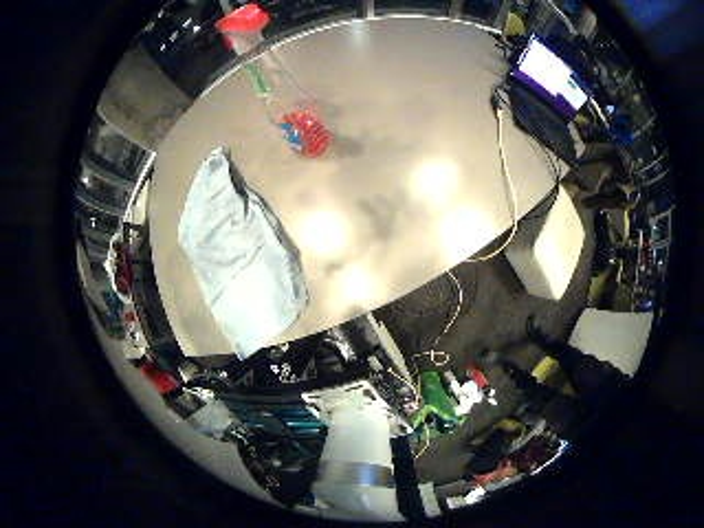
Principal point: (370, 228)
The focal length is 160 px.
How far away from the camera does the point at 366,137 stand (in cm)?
31.5

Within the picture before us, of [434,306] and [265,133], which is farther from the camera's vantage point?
[434,306]

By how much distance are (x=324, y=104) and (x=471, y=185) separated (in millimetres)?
374

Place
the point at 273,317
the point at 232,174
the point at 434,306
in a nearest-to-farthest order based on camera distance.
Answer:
1. the point at 273,317
2. the point at 232,174
3. the point at 434,306

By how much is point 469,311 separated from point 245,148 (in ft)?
4.366

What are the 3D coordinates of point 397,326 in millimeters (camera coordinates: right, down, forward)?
(132, 649, 880)

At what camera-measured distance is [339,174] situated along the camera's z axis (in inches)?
11.86

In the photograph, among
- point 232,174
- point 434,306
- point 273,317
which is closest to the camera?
point 273,317

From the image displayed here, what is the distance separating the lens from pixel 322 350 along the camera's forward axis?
53.3 cm

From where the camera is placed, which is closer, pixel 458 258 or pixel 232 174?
pixel 458 258

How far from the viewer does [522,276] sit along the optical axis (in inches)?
30.43

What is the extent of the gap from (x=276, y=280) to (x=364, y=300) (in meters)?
0.159

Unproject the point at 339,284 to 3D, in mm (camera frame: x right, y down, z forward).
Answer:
(-60, 113, 266)

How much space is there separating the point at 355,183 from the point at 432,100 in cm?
28.7

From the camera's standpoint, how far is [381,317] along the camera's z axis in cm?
89.1

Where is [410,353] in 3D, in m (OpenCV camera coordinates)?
(0.220, 0.843, 0.842)

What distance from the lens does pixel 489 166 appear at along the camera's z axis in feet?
0.995

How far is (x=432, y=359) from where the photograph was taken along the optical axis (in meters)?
0.838

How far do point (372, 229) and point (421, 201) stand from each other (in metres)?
0.100

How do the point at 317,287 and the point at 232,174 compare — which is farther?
the point at 232,174

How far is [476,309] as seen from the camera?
0.886 metres

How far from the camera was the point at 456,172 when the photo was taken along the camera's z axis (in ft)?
0.985

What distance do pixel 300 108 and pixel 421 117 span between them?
256mm
